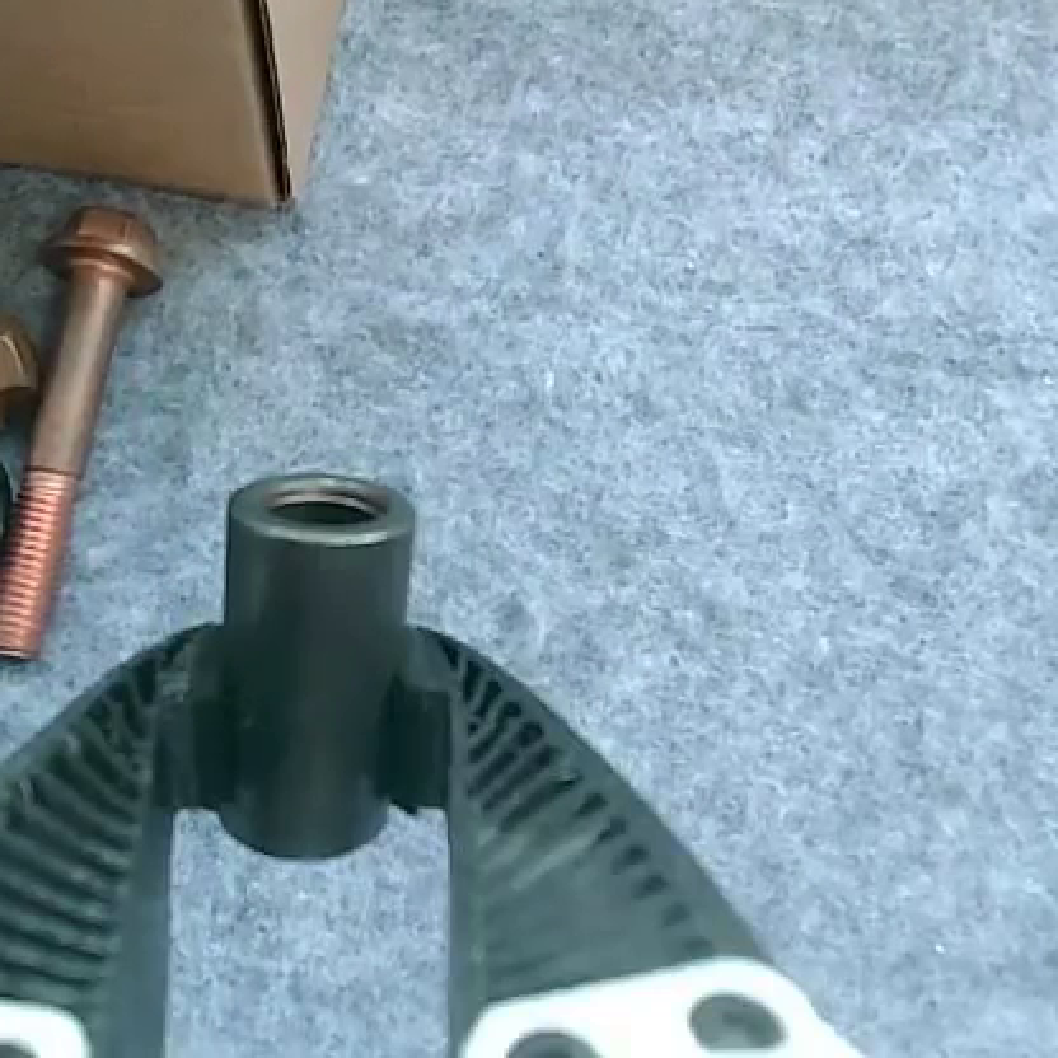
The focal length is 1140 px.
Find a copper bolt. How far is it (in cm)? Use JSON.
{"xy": [103, 250], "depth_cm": 19.1}
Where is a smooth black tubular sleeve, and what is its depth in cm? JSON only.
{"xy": [311, 637], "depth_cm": 11.2}
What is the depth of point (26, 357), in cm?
18.8
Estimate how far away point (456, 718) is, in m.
0.109
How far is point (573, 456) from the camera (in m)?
0.195
